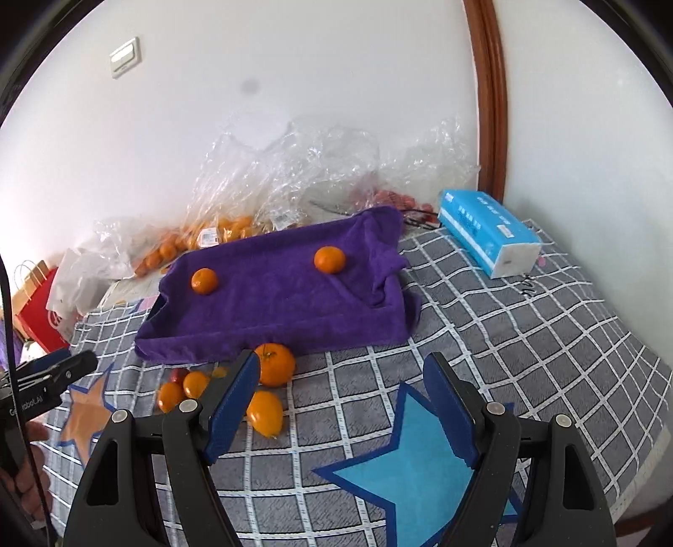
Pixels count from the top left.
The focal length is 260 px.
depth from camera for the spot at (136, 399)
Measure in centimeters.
21.8 cm
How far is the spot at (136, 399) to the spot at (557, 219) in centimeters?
73.5 cm
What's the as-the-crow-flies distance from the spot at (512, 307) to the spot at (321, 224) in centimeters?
29.6 cm
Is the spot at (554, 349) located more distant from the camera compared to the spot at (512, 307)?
no
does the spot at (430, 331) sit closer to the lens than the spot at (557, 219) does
yes
